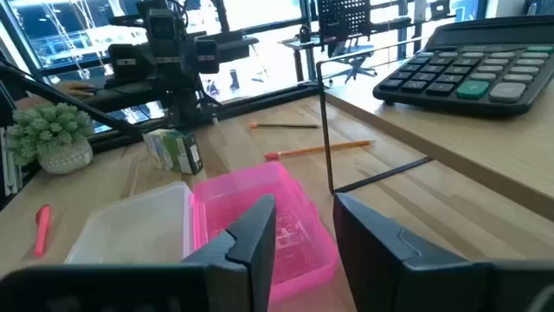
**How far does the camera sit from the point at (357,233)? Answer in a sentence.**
The camera sees the point at (357,233) at a depth of 8.0 centimetres.

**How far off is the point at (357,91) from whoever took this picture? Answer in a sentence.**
From the lens, the point at (357,91) is about 29.4 centimetres away.

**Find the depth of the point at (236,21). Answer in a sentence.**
The camera is separated from the point at (236,21) by 339.5 centimetres.

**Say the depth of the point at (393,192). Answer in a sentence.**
The point at (393,192) appears at a camera distance of 37.1 centimetres.

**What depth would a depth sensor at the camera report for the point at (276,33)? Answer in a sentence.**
Measured from the camera, the point at (276,33) is 333.8 centimetres away.

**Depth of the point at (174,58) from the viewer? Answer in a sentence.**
The point at (174,58) lies at roughly 53.9 centimetres from the camera.

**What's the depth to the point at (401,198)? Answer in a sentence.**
The point at (401,198) sits 36.0 centimetres from the camera.

